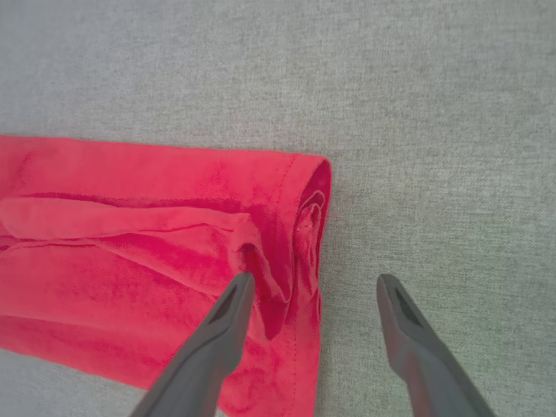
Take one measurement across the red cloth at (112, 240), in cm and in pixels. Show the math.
Real size ~ 13.1 cm
Opposite edges: (104, 376), (119, 143)
Size in pixels = sqrt((119 - 104)**2 + (376 - 143)**2) = 233 px
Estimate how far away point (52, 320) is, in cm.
18.1
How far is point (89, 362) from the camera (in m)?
0.179
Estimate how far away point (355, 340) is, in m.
0.144
